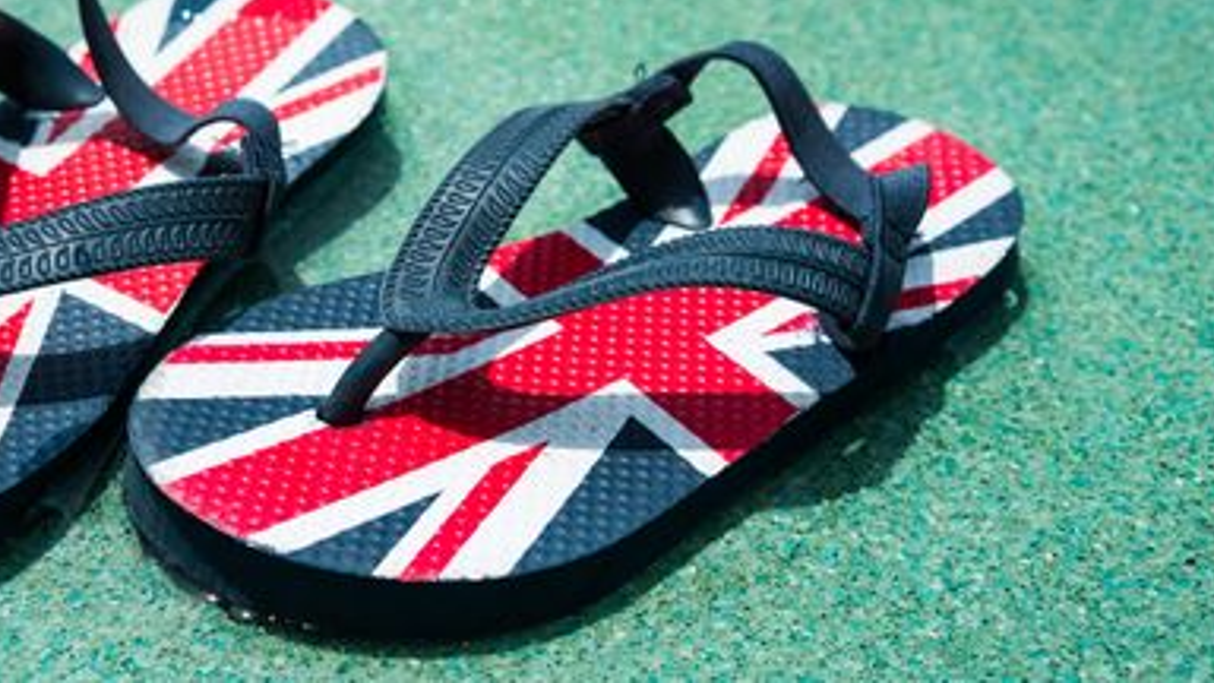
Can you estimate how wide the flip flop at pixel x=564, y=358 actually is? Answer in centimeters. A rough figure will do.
8 centimeters.

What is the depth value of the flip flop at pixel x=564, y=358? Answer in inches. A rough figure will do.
21 inches.

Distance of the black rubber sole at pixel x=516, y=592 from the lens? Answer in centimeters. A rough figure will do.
48 centimeters.

